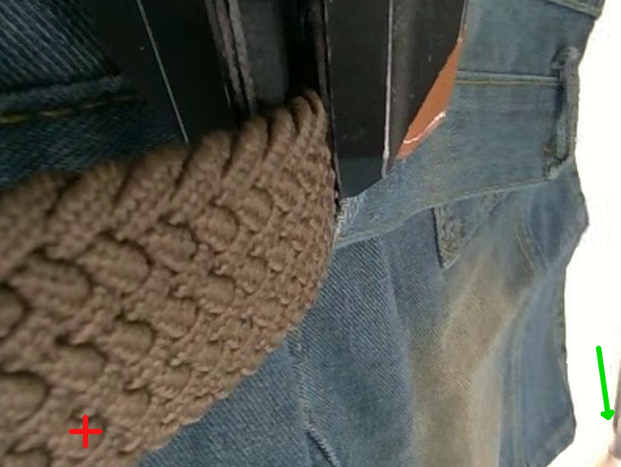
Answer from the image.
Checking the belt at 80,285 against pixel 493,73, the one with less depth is the belt at 80,285.
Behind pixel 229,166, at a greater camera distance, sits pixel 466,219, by 16.0 centimeters.
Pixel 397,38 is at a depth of 6.0 centimeters.
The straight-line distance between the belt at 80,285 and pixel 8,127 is 3.7 centimeters.
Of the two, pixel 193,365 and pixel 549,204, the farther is pixel 549,204.
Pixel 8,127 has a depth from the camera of 8.1 centimeters.
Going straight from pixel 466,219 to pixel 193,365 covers 17.0 centimeters.
